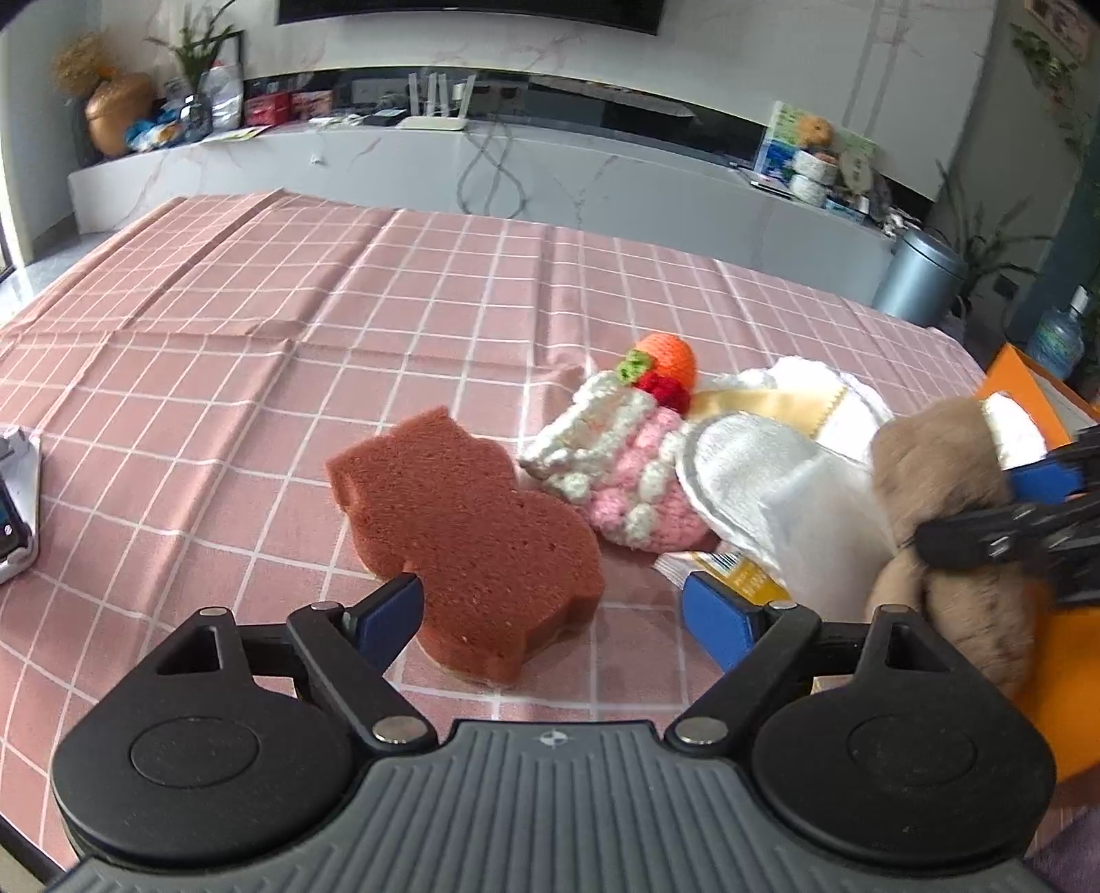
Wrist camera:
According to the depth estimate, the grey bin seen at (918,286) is 1.209 m from the camera.
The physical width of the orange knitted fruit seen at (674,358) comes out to 0.038 m.
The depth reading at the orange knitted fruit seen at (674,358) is 0.292 m.
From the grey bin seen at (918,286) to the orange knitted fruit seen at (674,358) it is 1.467 m.
